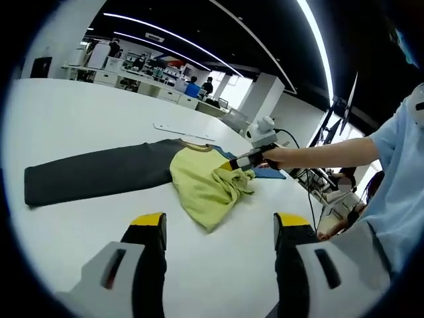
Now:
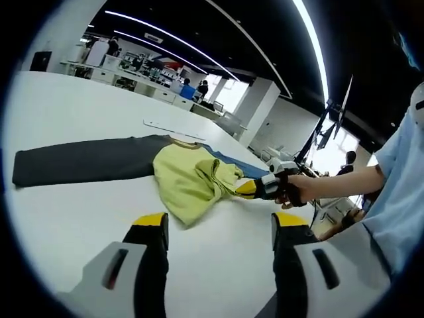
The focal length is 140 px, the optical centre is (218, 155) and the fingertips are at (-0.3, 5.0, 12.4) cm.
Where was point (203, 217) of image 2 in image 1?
[223, 221]
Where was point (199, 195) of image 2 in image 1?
[218, 199]
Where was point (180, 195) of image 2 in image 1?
[200, 201]
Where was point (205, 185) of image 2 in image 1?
[221, 189]
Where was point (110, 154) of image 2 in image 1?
[126, 164]
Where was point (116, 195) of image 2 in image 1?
[137, 206]
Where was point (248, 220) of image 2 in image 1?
[263, 221]
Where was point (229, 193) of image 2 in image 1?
[243, 194]
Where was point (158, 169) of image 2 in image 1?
[176, 176]
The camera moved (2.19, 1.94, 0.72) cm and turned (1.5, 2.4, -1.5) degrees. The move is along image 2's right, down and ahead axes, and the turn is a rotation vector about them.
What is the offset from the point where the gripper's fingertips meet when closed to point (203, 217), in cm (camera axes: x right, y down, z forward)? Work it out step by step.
Same point in image 1: (223, 221)
Lens distortion: too large to triangulate
Depth: about 22.7 cm
Right of the camera: about -2.7 cm
Down from the camera: about 10.9 cm
From the fingertips = (right, down, depth) - fingertips = (-2.7, 10.9, 22.7) - (-0.3, 5.0, 12.4) = (-2.4, 5.9, 10.3) cm
Between the fingers? no
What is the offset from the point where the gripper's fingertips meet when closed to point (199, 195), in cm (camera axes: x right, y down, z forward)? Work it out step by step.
Same point in image 1: (218, 199)
Lens distortion: small
Without the rotation = (218, 199) rotated by (-1.5, -2.4, 1.5) degrees = (211, 203)
Parallax in x = 211 - 199 = 12 px
Pixels from centre = 211 - 218 = -7 px
Depth = (focal length * move right - pixels from centre * move ahead) / parallax = (140 * 2.19 - (-7) * 0.72) / 12 = (306.6 - (-5.04)) / 12 = 311.64 / 12 = 26.0 cm
Right of the camera: about -3.7 cm
Down from the camera: about 7.7 cm
From the fingertips = (right, down, depth) - fingertips = (-3.7, 7.7, 26.0) - (-0.3, 5.0, 12.4) = (-3.4, 2.7, 13.6) cm
Between the fingers? no
